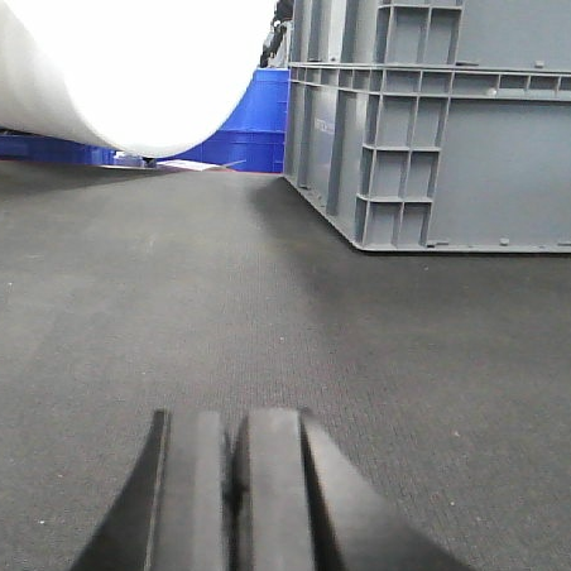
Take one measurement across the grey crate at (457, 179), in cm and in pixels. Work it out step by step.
True size ≈ 23.4 cm
Opposite edges: (456, 250), (461, 70)
Apparent size = √((461 - 456)² + (250 - 70)²) = 180 px
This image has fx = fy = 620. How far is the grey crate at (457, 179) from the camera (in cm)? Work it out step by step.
Distance = focal length · true size / apparent size = 620 · 23.4 / 180 = 80.6 cm
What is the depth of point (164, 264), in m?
0.780
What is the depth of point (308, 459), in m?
0.091
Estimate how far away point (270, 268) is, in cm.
78.1
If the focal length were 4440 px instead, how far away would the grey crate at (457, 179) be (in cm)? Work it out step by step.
Distance = focal length · true size / apparent size = 4440 · 23.4 / 180 = 577.2 cm
